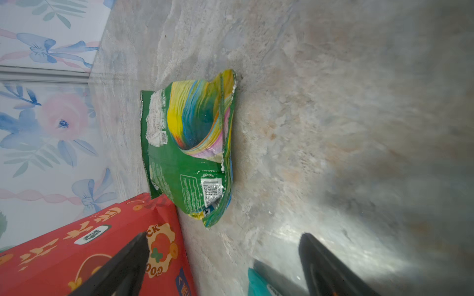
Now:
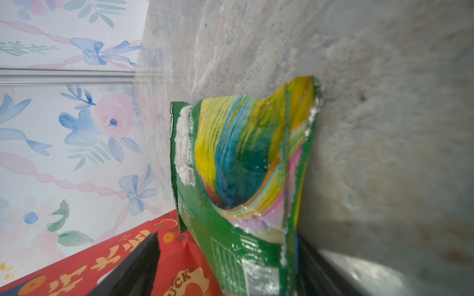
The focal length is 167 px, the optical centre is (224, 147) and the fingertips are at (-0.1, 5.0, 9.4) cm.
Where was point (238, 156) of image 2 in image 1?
[196, 114]
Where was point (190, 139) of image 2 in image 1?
[163, 110]
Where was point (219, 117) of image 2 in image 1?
[184, 92]
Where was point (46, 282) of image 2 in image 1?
[15, 256]
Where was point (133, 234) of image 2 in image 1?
[102, 212]
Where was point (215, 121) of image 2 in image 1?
[181, 95]
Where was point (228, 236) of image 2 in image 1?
[192, 166]
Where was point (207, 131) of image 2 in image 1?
[176, 102]
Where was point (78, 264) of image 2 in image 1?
[48, 240]
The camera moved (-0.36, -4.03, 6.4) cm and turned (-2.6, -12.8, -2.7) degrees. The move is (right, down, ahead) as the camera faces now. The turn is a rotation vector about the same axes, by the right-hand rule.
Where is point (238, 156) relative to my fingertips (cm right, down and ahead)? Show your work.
Same point in image 1: (196, 114)
Lens distortion: small
Without the rotation = (196, 114) rotated by (2.6, 12.8, 2.7) degrees = (235, 106)
Shift in y = 106 - 156 = -50 px
Pixels from centre = 106 - 147 = -41 px
Depth = (focal length * move down - pixels from centre * move ahead) / shift = (167 * (-4.03) - (-41) * 6.4) / (-50) = (-673.01 - (-262.4)) / (-50) = -410.61 / (-50) = 8.2 cm
Right of the camera = (x - centre x) * depth / focal length = (238 - 224) * 8.2 / 167 = 0.7 cm
Down from the camera = (y - centre y) * depth / focal length = (156 - 147) * 8.2 / 167 = 0.4 cm
From the fingertips = (right, down, depth) - fingertips = (0.7, 0.4, 8.2) - (-0.1, 5.0, 9.4) = (0.8, -4.6, -1.2) cm
Would closing now pinch that exact spot? no
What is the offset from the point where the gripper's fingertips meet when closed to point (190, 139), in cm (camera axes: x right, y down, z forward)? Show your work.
Same point in image 1: (163, 110)
Lens distortion: small, but non-square pixels can throw off triangulation
Depth: about 10.9 cm
Right of the camera = (x - centre x) * depth / focal length = (190 - 224) * 10.9 / 167 = -2.2 cm
Down from the camera = (y - centre y) * depth / focal length = (139 - 147) * 10.9 / 167 = -0.5 cm
From the fingertips = (right, down, depth) - fingertips = (-2.2, -0.5, 10.9) - (-0.1, 5.0, 9.4) = (-2.1, -5.5, 1.5) cm
Would closing now pinch that exact spot? no
